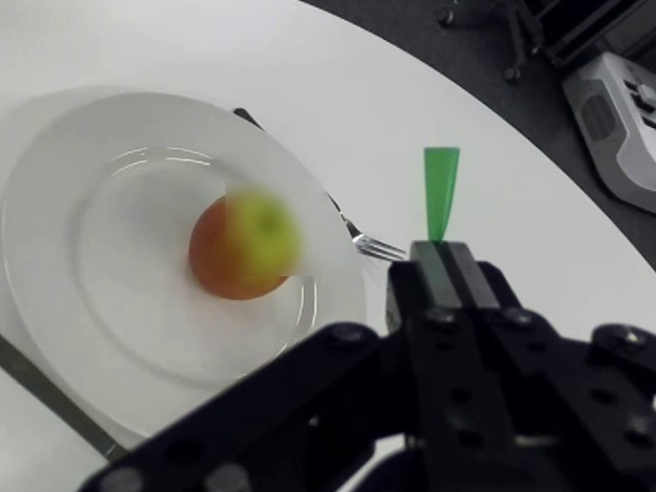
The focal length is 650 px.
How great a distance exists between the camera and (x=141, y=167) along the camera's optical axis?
444mm

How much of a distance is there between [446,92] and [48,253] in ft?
1.759

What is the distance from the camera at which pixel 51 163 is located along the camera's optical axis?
0.389 meters

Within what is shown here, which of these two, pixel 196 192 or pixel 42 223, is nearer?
pixel 42 223

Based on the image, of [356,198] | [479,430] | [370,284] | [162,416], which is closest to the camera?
[479,430]

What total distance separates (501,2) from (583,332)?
2.360 meters

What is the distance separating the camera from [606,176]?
2580 mm

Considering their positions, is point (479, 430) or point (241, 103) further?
point (241, 103)

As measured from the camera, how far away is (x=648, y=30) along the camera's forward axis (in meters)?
3.327

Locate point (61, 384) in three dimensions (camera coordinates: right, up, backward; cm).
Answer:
(-14.3, -7.4, -35.1)

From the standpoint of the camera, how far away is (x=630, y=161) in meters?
2.492

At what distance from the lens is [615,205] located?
262.0 cm

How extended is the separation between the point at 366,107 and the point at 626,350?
56.0cm

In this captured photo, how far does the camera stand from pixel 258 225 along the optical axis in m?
0.394

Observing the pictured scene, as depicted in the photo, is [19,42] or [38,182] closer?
[38,182]

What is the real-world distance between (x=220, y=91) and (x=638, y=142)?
7.594 feet

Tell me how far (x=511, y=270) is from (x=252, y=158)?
0.301 m

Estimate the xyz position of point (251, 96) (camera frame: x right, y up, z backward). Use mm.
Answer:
(-67, 130, -561)

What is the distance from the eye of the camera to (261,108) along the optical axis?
56.2cm

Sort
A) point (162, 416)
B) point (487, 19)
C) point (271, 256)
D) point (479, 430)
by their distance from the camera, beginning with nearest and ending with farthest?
1. point (479, 430)
2. point (162, 416)
3. point (271, 256)
4. point (487, 19)

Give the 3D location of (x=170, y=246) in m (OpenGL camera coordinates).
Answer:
(-0.104, 0.000, -0.428)

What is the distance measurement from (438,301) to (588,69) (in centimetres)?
290.5

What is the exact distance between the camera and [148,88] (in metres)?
0.496
